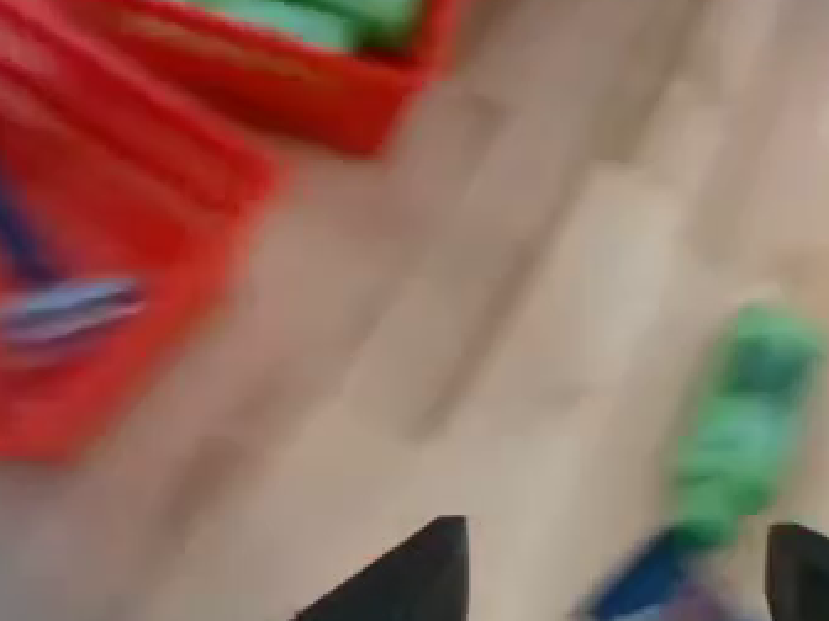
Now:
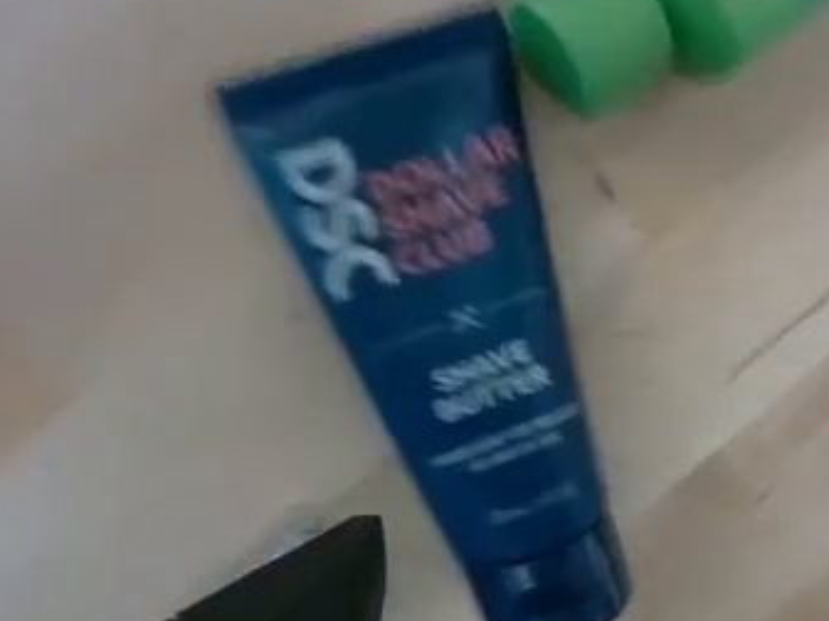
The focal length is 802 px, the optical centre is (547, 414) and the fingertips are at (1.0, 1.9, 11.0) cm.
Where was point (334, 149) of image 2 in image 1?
[649, 609]
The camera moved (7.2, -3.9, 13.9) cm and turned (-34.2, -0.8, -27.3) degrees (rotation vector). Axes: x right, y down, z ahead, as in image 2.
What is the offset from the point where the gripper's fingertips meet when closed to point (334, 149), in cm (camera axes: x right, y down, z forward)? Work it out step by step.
In image 1: (649, 609)
Lens distortion: small
With the camera's turn undone = (649, 609) rotated by (34.2, 0.8, 27.3) degrees = (676, 163)
Shift in x = 676 - 334 = 342 px
Pixels from centre = 676 - 547 = 129 px
Depth = (focal length * move right - pixels from centre * move ahead) / shift = (802 * 7.2 - 129 * 13.9) / 342 = (5774.4 - 1793.1) / 342 = 3981.3 / 342 = 11.6 cm
Right of the camera = (x - centre x) * depth / focal length = (334 - 547) * 11.6 / 802 = -3.1 cm
Down from the camera = (y - centre y) * depth / focal length = (149 - 414) * 11.6 / 802 = -3.8 cm
Offset = (right, down, depth) - fingertips = (-3.1, -3.8, 11.6) - (1.0, 1.9, 11.0) = (-4.1, -5.7, 0.6) cm
Between the fingers? no
